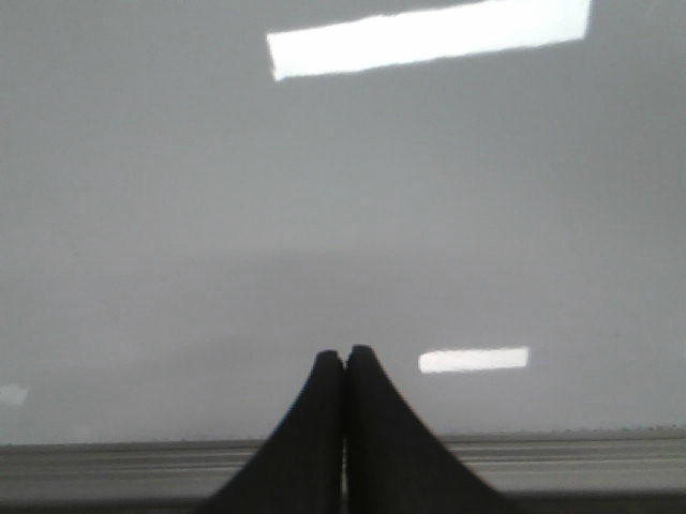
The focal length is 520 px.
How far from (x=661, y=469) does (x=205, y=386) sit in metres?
0.156

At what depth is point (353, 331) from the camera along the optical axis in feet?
0.631

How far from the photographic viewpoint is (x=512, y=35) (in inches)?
7.76

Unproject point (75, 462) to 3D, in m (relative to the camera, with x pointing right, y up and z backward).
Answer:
(-0.097, -0.077, -0.189)

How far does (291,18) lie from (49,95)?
99mm

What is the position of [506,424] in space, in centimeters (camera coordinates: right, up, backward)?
(5.5, -6.2, -18.3)

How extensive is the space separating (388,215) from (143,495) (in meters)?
0.129

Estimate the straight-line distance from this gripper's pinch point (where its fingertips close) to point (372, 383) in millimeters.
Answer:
23

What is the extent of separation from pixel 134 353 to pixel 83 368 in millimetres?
20

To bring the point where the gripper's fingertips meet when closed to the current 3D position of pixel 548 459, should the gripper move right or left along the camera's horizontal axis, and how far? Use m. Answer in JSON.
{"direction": "right", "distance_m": 0.065}

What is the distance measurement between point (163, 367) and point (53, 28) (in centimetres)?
14.0

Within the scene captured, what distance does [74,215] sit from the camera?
20.1 centimetres

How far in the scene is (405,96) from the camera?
199mm

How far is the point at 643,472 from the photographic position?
0.168m

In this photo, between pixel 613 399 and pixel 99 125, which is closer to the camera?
pixel 613 399

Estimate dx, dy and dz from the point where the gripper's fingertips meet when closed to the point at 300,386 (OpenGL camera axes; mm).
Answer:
(-18, -20, -77)

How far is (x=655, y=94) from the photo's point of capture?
0.633ft

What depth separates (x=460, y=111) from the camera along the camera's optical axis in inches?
7.75

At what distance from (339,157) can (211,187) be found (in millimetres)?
50

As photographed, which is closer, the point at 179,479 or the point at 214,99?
the point at 179,479

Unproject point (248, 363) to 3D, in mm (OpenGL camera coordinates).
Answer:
(-37, -44, -195)

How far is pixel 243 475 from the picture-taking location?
0.229 feet

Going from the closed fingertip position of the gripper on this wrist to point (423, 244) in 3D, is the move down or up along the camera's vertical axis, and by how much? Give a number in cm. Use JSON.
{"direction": "up", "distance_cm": 3.2}

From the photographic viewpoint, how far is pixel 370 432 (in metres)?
0.081
